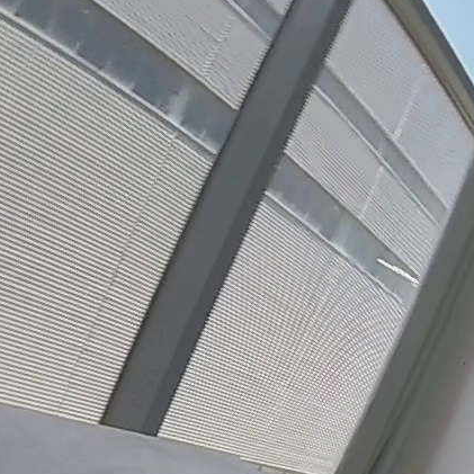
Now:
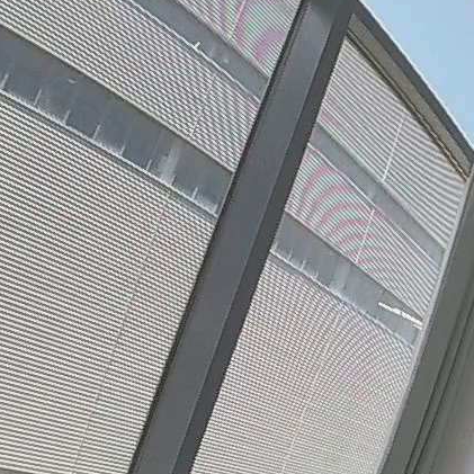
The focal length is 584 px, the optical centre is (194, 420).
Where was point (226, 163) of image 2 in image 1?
[232, 103]
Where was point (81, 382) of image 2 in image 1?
[69, 309]
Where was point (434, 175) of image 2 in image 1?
[445, 133]
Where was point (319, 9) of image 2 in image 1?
out of view
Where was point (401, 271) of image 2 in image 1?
[402, 229]
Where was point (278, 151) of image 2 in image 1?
[283, 93]
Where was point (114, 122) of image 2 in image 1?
[126, 55]
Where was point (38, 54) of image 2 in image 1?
out of view
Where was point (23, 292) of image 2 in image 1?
[15, 213]
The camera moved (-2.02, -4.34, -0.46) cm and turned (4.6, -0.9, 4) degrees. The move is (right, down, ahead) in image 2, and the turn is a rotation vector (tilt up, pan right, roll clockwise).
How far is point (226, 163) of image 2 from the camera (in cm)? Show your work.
Match in image 1: (232, 103)
Lens distortion: too large to triangulate
Depth ≈ 156.2 cm
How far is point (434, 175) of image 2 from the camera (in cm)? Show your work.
Match in image 1: (445, 133)
Lens distortion: too large to triangulate
Depth ≈ 209.8 cm
